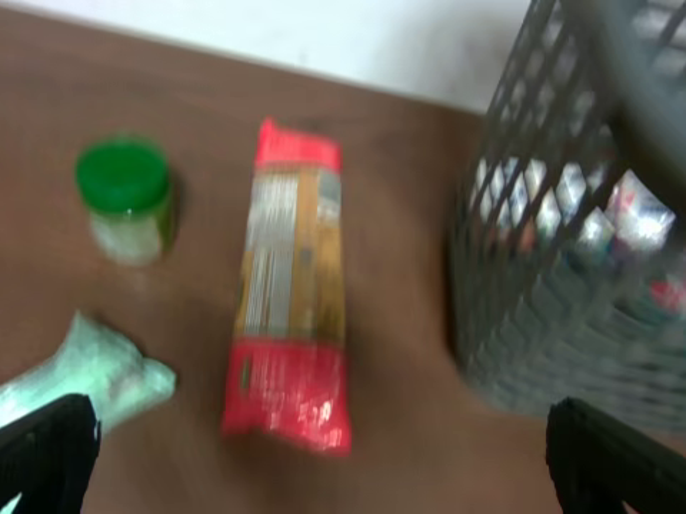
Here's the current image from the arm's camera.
Which side of the green-lidded jar is its far side from the gripper, right or left, as the camera sees it?

Left

If you ran np.fliplr on the photo, which side would the green-lidded jar appear on, right or left?

Right

